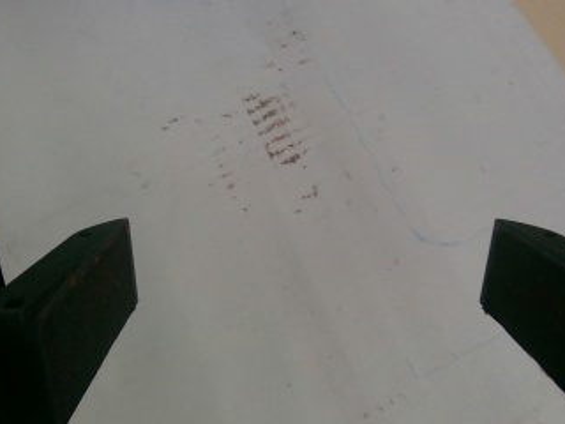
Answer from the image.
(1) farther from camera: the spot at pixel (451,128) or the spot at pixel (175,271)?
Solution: Out of the spot at pixel (451,128) and the spot at pixel (175,271), the one further from the camera is the spot at pixel (451,128).
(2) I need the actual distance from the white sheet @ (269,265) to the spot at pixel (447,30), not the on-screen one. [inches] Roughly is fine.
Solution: The straight-line distance between the white sheet @ (269,265) and the spot at pixel (447,30) is 11 inches.
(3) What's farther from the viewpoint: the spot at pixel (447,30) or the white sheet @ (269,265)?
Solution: Of the spot at pixel (447,30) and the white sheet @ (269,265), the one with the larger depth is the spot at pixel (447,30).
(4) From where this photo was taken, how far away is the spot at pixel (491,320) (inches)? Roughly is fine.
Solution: The distance between the camera and the spot at pixel (491,320) comes out to 11 inches.
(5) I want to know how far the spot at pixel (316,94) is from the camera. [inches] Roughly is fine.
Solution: Relative to the camera, the spot at pixel (316,94) sits at a depth of 13 inches.
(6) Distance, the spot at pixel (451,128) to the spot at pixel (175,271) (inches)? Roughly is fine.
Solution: The 3D distance between the spot at pixel (451,128) and the spot at pixel (175,271) comes to 10 inches.
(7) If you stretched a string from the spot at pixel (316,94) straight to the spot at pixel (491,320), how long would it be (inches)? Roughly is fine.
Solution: The direct distance between the spot at pixel (316,94) and the spot at pixel (491,320) works out to 9 inches.
